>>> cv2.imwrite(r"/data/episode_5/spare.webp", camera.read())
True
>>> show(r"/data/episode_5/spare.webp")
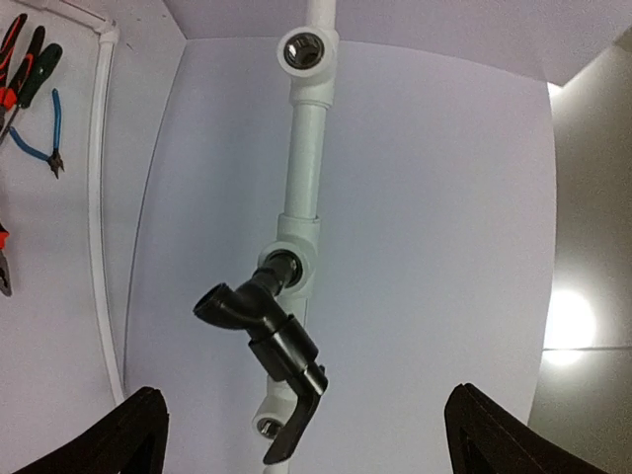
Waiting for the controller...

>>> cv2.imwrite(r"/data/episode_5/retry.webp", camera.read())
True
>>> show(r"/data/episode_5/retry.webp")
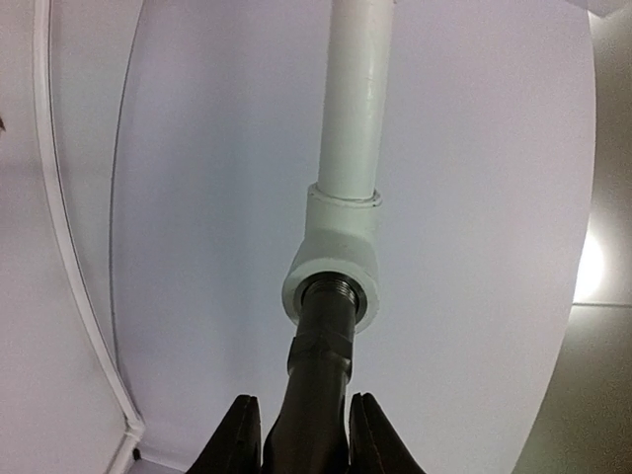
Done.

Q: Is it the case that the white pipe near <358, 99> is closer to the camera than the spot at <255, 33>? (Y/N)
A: Y
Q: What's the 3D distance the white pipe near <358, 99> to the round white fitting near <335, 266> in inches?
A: 2.5 inches
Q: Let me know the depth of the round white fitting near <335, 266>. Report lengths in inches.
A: 4.7 inches
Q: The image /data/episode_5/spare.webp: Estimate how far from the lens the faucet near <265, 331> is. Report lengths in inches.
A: 6.5 inches
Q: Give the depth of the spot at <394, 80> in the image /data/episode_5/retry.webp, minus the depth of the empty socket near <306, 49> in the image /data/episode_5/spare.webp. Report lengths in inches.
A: 11.6 inches
